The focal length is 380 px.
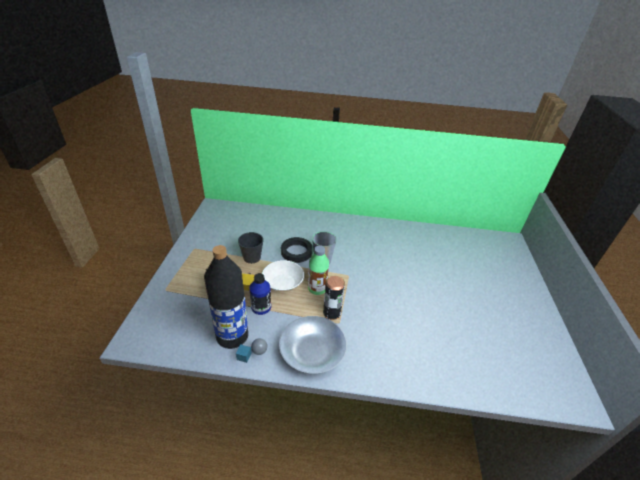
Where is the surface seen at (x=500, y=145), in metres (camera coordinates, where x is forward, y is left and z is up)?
(1.305, -0.619, 0.324)

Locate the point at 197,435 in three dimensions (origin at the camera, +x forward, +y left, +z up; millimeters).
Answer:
(1652, 531, -848)

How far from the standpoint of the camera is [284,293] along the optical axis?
3.852 ft

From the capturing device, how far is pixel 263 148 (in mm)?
1420

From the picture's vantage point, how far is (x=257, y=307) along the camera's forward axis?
1.084 meters

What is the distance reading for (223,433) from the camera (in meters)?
1.664

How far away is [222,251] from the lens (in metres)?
0.846

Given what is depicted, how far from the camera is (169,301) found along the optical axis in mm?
1128

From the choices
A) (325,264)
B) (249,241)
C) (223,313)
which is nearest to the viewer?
(223,313)

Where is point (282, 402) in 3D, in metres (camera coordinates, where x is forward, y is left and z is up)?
(1.786, 0.176, -0.762)

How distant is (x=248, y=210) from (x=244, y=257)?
0.309 meters

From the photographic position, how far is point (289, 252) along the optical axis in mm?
1326

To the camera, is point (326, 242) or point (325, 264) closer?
point (325, 264)

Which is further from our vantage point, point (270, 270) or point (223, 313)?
point (270, 270)

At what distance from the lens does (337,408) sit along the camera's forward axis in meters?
1.778

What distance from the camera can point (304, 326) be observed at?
1.061 metres

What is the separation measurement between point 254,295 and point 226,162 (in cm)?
64.5

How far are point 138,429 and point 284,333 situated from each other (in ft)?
3.621

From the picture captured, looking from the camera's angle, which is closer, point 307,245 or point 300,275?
point 300,275

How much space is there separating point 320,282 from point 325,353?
0.218m

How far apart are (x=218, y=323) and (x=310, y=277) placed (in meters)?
0.312

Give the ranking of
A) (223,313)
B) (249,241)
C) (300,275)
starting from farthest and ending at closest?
(249,241) > (300,275) > (223,313)

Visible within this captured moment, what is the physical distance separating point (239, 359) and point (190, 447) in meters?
0.916
